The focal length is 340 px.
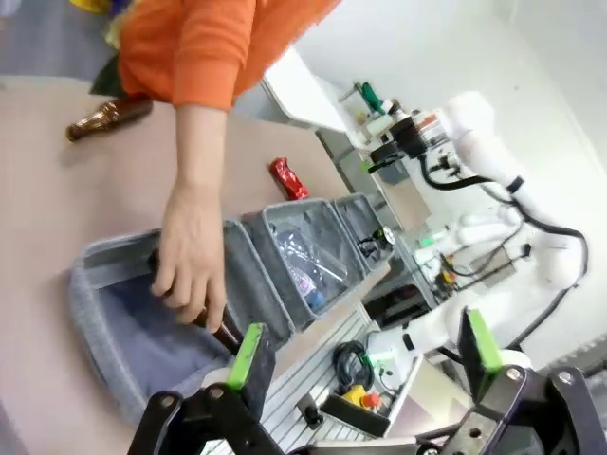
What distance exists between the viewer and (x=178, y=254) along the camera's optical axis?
0.377 metres

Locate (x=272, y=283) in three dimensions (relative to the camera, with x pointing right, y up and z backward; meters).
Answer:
(-0.049, -0.081, -0.537)

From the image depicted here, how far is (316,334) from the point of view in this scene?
70.1 cm

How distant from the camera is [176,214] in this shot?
380 millimetres

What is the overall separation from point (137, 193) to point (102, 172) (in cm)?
6.9

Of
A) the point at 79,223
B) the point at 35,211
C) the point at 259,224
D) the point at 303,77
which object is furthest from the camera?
the point at 303,77

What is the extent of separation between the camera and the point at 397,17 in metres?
2.527

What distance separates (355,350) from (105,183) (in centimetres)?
81.6

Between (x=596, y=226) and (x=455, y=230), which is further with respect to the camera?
(x=596, y=226)

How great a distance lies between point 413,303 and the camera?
7.863 feet

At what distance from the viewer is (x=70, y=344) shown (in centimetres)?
32.6

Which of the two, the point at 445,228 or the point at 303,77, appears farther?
the point at 445,228

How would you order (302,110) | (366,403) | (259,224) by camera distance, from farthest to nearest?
(302,110) > (366,403) > (259,224)

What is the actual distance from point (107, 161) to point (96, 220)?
0.116 metres

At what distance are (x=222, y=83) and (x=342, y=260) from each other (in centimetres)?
52.4

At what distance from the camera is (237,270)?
0.552 metres

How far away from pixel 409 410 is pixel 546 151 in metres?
2.913

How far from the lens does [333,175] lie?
4.041 ft

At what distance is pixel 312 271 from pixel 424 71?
3.092 metres

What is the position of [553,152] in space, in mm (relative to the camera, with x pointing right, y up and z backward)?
(2382, 768, -2606)

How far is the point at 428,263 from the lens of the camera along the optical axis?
2018mm

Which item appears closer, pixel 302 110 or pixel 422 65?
pixel 302 110

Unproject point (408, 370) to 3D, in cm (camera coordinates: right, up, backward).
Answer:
(35.2, -46.3, -105.8)
